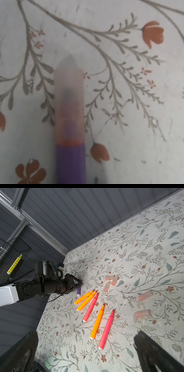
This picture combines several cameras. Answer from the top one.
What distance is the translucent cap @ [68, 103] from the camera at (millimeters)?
Close to 101 mm.
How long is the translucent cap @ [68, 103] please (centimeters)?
Maybe 4.6 cm.
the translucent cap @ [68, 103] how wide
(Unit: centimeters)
That'd be about 1.5 cm.
